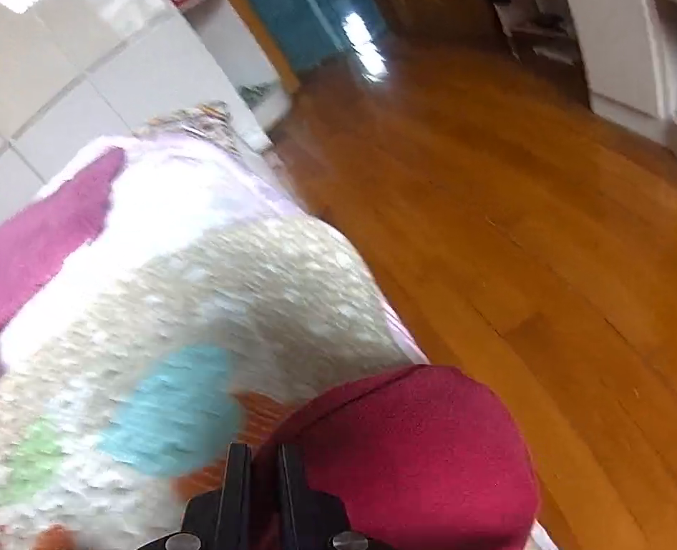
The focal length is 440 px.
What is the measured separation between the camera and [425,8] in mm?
2145

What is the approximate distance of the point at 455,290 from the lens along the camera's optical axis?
1039 millimetres

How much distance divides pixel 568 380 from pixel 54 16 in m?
1.985

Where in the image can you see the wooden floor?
[536, 232]

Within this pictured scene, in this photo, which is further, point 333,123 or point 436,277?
point 333,123

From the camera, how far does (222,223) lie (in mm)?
398

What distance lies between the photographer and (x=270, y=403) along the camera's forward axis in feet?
0.690

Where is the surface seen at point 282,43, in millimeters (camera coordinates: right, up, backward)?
(-272, 1433, -2447)

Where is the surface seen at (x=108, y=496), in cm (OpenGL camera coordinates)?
(-11.8, -11.4, -18.7)

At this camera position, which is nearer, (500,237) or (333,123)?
(500,237)

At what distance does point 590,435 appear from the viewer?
67.9cm

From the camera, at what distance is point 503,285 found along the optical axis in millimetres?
991

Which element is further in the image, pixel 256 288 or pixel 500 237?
pixel 500 237

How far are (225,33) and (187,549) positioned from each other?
241.9cm

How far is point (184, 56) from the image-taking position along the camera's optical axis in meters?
1.572

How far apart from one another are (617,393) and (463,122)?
1.157 m

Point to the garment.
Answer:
[421, 468]

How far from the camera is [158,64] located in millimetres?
1541

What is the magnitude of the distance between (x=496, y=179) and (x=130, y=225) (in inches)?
43.30
